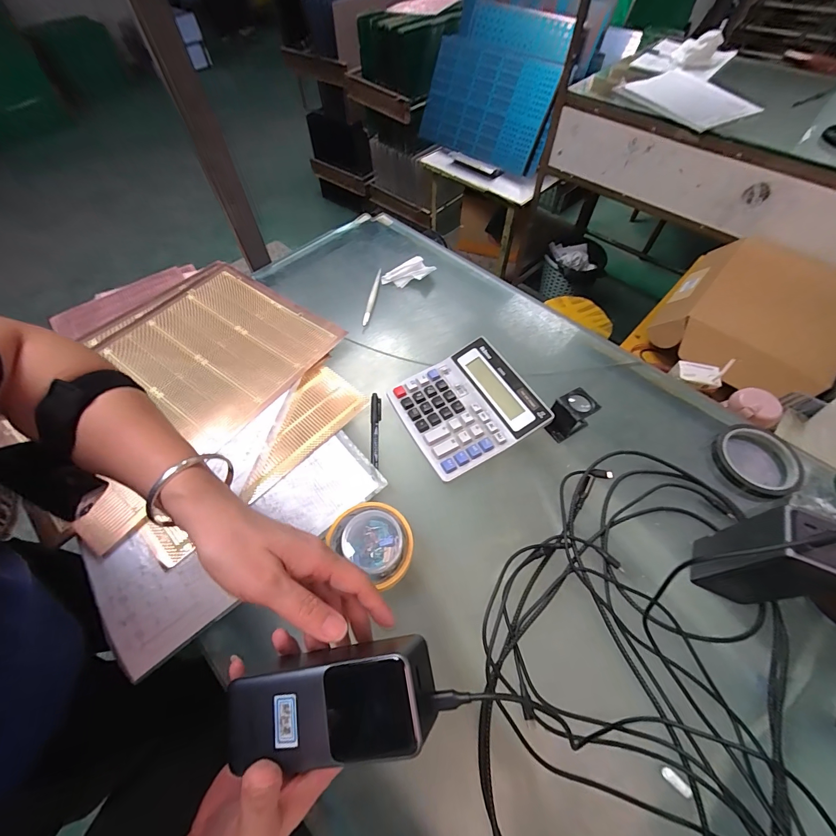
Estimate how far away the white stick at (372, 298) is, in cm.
63.9
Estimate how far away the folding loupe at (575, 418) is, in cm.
48.3
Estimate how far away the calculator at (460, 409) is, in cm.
49.5
